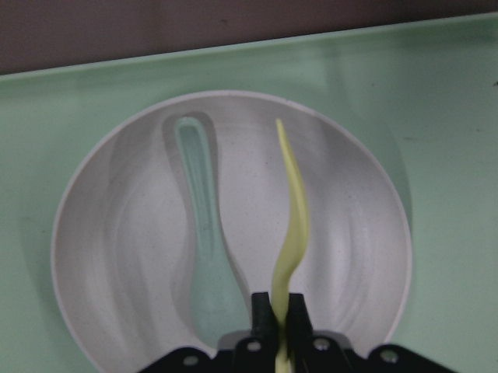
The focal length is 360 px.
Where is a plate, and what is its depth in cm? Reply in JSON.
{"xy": [123, 238], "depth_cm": 21.4}
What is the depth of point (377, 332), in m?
0.217
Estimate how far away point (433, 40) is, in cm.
20.0
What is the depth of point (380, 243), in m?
0.215
